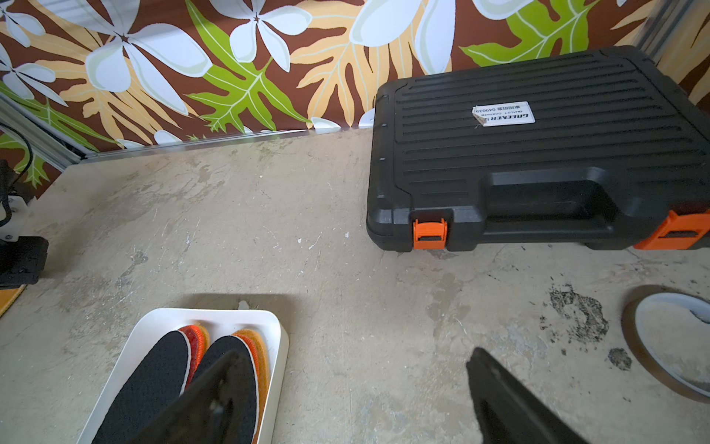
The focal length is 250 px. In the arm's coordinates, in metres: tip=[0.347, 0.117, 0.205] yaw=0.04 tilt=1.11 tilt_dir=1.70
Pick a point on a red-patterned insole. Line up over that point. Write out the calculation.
Red-patterned insole: pixel (195, 340)
Spot straight below the gripper: (388, 399)
Gap right in the image ≈ -0.211 m
Gap up in the image ≈ 0.049 m
Image right, in the arm's axes = (cos(yaw), sin(yaw)) = (cos(0.04), sin(0.04)) = (0.999, 0.040)
Image up, in the arm's axes = (-sin(yaw), cos(yaw)) = (-0.040, 0.999)
Move = gap right × image right + gap up × image up = -0.211 × (0.999, 0.040) + 0.049 × (-0.040, 0.999) = (-0.213, 0.041) m
New position = tip + move = (0.347, 0.117) + (-0.213, 0.041) = (0.134, 0.158) m
Length of the move = √((-0.213)² + 0.041²) = 0.217 m
Lined up before the move (within 0.02 m)? 0.217 ≥ 0.02, so no
